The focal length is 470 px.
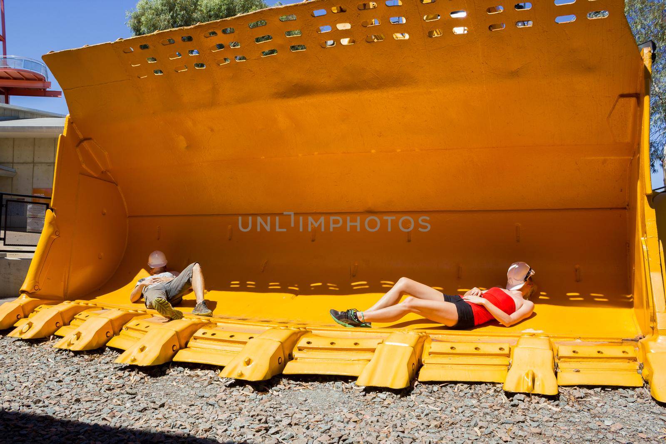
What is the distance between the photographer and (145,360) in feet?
8.35

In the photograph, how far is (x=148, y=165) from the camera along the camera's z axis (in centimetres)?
429

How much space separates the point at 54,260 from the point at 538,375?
3647 millimetres

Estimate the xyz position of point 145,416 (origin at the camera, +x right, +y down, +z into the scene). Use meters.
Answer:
(-0.83, 0.85, 2.07)

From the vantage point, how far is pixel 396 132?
11.4 feet

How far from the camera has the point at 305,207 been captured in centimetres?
404

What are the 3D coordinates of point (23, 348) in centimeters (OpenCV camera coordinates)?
(-205, 84, 313)

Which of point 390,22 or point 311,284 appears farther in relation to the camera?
point 311,284

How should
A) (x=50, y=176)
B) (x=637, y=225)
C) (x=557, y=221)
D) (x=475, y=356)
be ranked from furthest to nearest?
(x=50, y=176) → (x=557, y=221) → (x=637, y=225) → (x=475, y=356)

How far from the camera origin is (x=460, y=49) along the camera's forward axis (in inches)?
116

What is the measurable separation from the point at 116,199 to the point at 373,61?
284cm

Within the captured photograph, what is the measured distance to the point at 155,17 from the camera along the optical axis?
17.4 m

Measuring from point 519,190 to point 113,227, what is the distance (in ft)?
11.8

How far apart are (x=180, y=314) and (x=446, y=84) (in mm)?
2357

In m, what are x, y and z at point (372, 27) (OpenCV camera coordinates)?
(0.25, -1.24, 3.00)

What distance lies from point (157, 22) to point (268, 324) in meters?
17.5

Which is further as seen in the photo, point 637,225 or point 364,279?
point 364,279

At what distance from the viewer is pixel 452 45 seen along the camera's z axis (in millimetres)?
2943

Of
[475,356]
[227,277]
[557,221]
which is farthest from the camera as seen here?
[227,277]

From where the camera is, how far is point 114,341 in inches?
116

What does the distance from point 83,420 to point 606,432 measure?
212 centimetres

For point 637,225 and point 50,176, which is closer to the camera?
point 637,225

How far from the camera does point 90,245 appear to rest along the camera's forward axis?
4.20m
